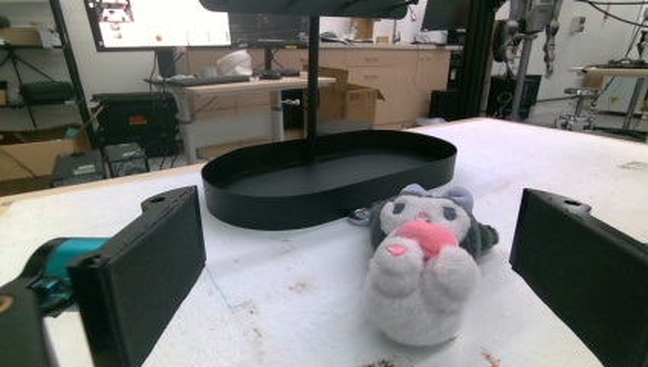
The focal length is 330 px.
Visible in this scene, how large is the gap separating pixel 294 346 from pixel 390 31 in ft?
11.56

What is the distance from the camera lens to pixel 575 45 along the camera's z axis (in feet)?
13.73

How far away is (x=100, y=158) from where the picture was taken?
54.94 inches

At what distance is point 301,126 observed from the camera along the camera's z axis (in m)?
2.88

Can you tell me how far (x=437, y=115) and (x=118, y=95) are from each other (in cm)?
283.3

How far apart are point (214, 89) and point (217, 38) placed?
462 mm

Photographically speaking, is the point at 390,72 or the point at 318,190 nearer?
the point at 318,190

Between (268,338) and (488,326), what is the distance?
0.11m

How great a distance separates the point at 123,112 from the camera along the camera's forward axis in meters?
2.38

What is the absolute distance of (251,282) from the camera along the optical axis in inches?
8.04

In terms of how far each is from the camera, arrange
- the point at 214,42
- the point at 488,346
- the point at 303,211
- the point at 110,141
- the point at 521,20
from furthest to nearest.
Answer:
the point at 521,20 → the point at 110,141 → the point at 214,42 → the point at 303,211 → the point at 488,346

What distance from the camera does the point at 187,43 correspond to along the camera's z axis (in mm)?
1549

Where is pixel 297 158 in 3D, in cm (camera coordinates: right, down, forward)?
(-3.2, -3.0, 41.9)

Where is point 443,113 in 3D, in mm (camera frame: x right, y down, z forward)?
(1221, -688, 3324)

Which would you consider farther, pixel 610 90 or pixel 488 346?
pixel 610 90

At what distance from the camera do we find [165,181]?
0.37m

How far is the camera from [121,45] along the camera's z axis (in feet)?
4.55

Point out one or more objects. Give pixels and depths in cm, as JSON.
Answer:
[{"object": "tray", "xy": [329, 179], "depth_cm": 36.8}, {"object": "plush toy", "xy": [424, 265], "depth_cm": 14.6}]
